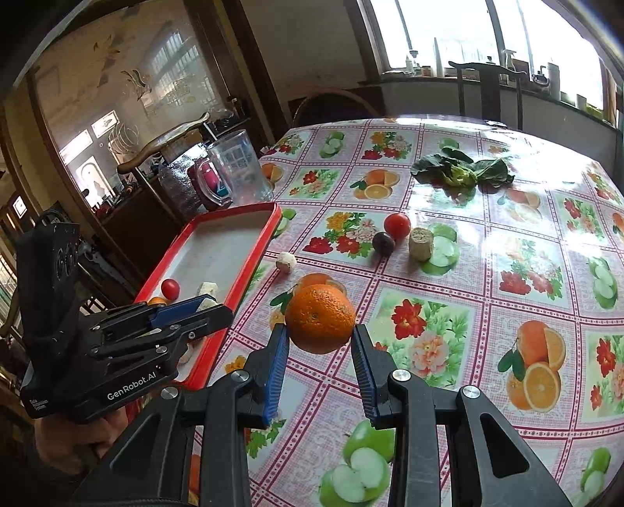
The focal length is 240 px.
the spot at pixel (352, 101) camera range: 1.4 meters
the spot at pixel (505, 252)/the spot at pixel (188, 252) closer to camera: the spot at pixel (505, 252)
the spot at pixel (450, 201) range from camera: 0.3 meters
